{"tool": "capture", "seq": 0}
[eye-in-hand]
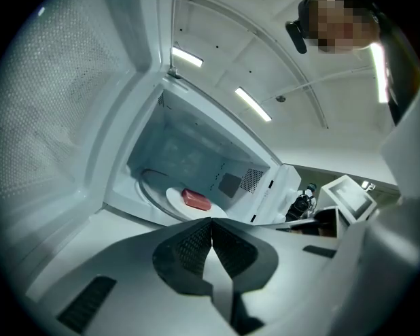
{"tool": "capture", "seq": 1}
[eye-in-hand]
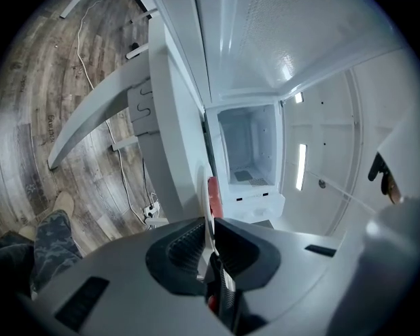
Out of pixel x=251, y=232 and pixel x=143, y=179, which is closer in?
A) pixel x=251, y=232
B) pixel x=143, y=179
A
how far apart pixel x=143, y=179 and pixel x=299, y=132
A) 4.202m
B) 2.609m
A
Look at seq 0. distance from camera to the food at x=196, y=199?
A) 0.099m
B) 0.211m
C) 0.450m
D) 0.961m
B
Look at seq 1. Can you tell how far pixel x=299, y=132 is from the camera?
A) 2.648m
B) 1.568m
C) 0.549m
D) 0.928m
A
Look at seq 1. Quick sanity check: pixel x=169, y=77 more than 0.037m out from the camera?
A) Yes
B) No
A
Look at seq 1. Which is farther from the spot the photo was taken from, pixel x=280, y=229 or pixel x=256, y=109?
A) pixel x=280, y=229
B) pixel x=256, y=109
A
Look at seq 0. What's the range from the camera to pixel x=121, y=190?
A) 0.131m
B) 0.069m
A
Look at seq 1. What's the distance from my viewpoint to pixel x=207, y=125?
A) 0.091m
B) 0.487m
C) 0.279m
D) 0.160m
C
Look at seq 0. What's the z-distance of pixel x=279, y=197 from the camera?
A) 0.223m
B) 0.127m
A
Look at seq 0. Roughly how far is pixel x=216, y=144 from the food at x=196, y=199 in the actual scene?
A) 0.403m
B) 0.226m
B
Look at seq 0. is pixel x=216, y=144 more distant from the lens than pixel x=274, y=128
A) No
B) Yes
A
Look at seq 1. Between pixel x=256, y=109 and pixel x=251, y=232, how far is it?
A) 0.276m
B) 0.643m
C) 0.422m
C
